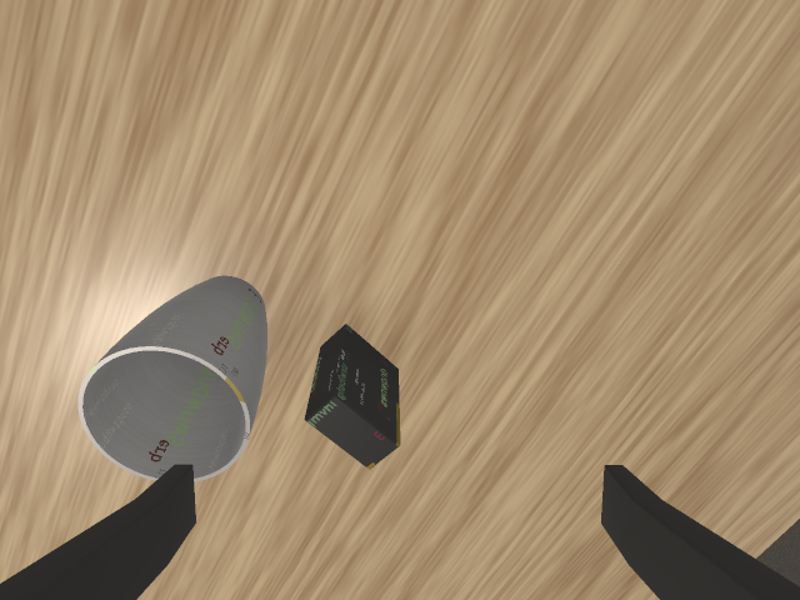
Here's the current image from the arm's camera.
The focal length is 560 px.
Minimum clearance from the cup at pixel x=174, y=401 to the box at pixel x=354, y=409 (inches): 0.8 inches
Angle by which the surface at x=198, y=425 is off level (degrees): 85°
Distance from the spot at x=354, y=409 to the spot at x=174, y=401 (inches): 3.0 inches
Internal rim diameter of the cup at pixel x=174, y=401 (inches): 2.1 inches
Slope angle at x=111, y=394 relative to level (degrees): 87°
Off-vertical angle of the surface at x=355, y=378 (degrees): 0°
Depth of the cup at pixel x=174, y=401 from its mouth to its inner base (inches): 3.0 inches
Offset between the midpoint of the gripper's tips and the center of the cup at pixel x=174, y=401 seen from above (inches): 3.1 inches
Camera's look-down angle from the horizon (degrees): 65°
